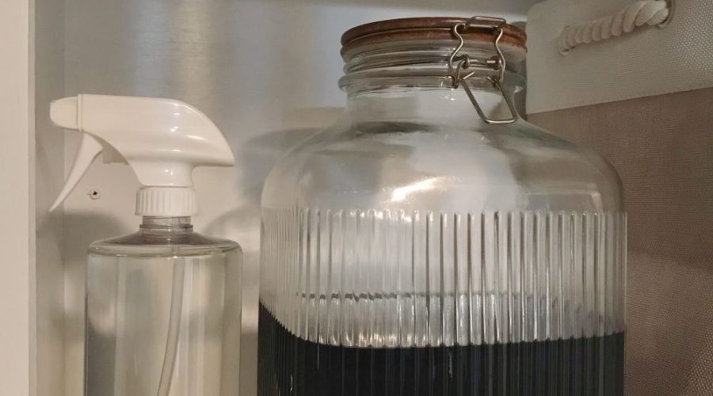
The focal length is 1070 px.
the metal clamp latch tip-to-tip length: 5.6 centimetres.
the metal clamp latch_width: 2.9 centimetres.
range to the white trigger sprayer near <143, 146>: 54.9 centimetres.
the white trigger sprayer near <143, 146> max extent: 9.8 centimetres.
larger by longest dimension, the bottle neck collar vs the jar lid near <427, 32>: The jar lid.
